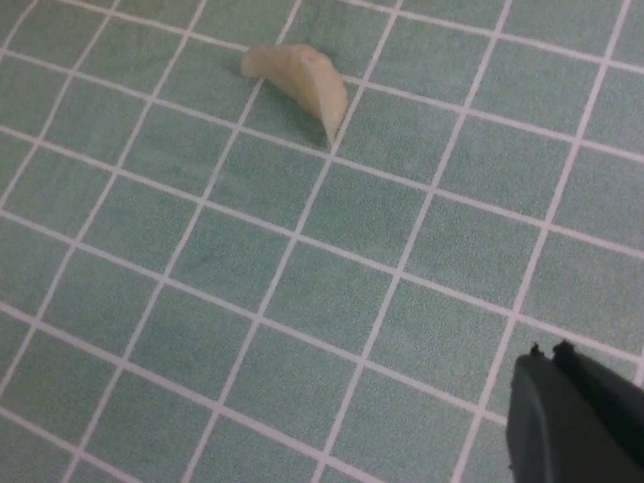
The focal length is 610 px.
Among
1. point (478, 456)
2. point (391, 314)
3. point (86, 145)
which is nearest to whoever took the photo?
point (478, 456)

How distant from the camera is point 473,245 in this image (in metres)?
0.249

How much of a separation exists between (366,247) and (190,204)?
0.278 feet

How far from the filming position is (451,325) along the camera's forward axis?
0.241 metres

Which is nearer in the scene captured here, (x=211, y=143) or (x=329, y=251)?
(x=329, y=251)

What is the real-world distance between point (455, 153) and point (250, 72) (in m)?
0.104

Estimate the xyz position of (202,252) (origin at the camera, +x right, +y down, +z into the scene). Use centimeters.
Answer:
(-5.3, 0.5, 27.1)

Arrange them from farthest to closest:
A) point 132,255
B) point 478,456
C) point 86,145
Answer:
point 86,145, point 132,255, point 478,456

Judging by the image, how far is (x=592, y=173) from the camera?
9.85 inches

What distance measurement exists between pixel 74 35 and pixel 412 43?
179 millimetres

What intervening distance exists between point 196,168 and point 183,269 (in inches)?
1.93

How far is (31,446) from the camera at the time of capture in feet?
0.841

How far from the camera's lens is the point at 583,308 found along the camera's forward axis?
0.767 feet

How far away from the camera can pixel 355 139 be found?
10.83 inches

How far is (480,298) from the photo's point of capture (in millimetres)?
242

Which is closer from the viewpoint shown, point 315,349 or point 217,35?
point 315,349

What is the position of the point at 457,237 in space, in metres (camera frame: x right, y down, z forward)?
(0.056, -0.002, 0.251)

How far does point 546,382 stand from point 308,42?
0.234 metres

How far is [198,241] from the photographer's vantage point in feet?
0.894

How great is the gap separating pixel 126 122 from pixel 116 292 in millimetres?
86

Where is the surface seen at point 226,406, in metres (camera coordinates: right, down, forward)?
(-0.039, 0.067, 0.246)

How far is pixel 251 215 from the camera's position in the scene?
0.272 metres

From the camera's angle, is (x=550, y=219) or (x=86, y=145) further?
(x=86, y=145)
